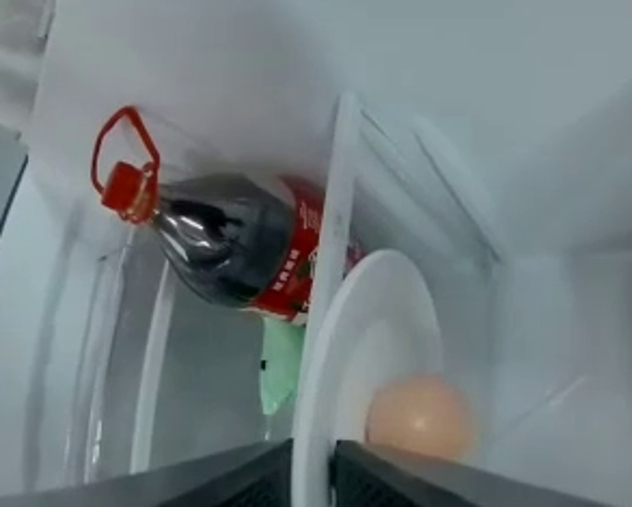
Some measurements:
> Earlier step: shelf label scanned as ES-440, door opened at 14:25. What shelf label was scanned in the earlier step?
It was ES-440.
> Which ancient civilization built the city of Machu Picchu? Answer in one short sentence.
Machu Picchu was built by the Inca.
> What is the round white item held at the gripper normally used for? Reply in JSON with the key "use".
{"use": "holding or serving food"}
> Give me the depth of pixel column 143, row 31. In centimetres, please.
I'd estimate 13.6 centimeters.
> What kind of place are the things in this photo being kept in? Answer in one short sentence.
They are inside what looks like a white refrigerator with shelves.
> pixel column 95, row 52 or pixel column 55, row 195 nearer to camera
Pixel column 95, row 52.
> Work out whether pixel column 167, row 87 or pixel column 520, row 320 is the more distant one.
Pixel column 520, row 320 is deeper.
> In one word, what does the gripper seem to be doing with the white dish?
Grasping
> Camera-to-egg at column 419, row 417 range, in centimetres?
Approximately 12.0 centimeters.
